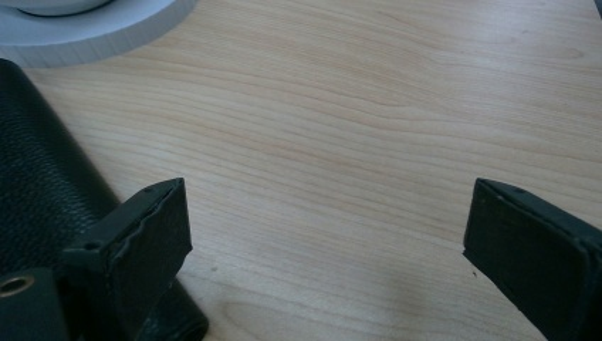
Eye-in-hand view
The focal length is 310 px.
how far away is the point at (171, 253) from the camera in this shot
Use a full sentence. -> Looking through the camera, the point at (171, 253) is about 77mm away.
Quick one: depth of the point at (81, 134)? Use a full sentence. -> The distance between the lens and the point at (81, 134) is 161mm.
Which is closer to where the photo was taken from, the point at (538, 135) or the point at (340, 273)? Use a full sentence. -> Of the point at (538, 135) and the point at (340, 273), the lower depth value goes to the point at (340, 273).
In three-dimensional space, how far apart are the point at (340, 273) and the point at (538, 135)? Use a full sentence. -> The 3D distance between the point at (340, 273) and the point at (538, 135) comes to 134mm.
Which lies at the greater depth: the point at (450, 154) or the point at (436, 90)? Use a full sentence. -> Of the point at (450, 154) and the point at (436, 90), the one with the larger depth is the point at (436, 90).
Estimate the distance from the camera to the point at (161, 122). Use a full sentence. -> From the viewpoint of this photo, the point at (161, 122) is 166mm away.
